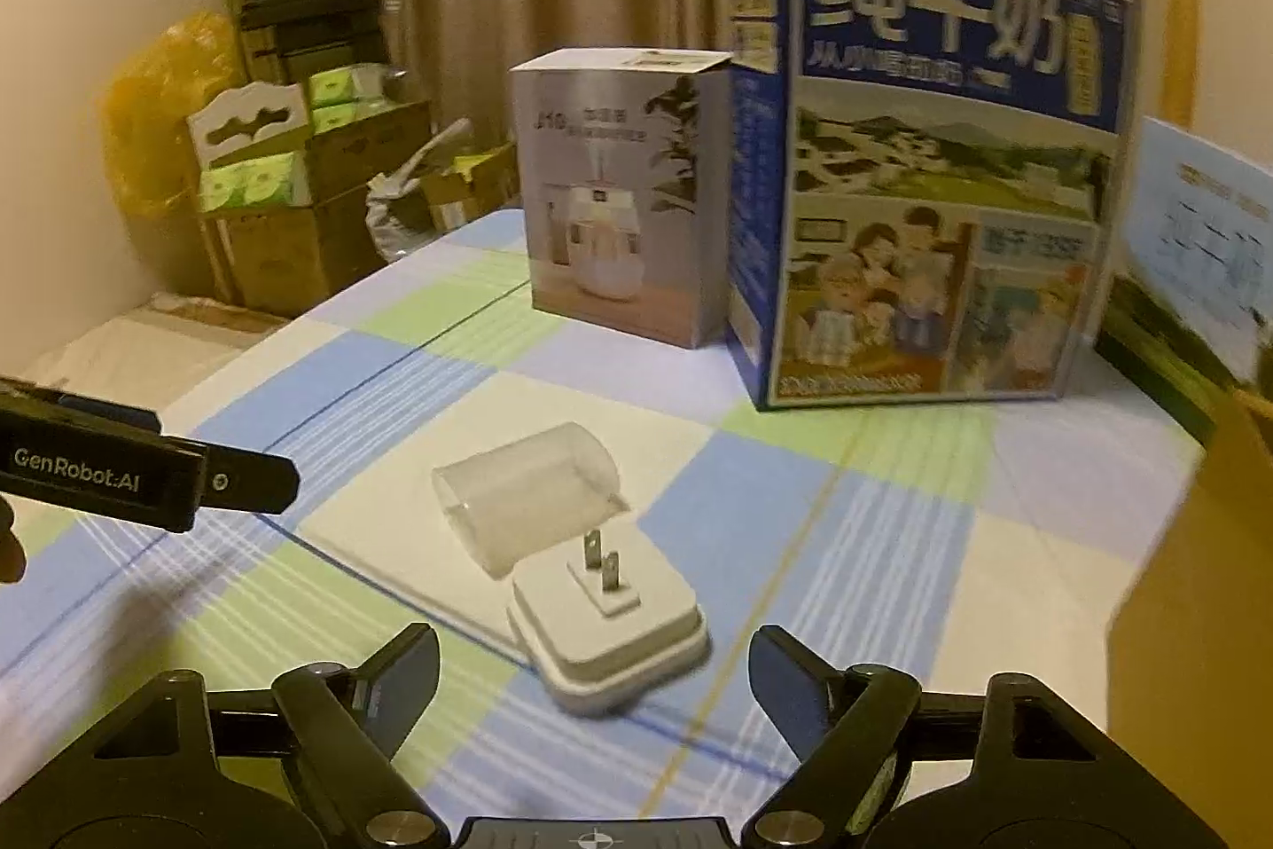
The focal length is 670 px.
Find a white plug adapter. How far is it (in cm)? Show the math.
Location: (603, 615)
Endpoints: (528, 653), (680, 575)
Size in pixels = √((680 - 528)² + (653 - 575)²) = 171 px
Real size ≈ 6.0 cm
Depth = focal length · real size / size in pixels = 670 · 6.0 / 171 = 23.5 cm
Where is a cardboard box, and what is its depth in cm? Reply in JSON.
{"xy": [622, 134], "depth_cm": 35.7}
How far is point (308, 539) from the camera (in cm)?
29.8
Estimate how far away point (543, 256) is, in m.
0.445
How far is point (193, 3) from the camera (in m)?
1.099
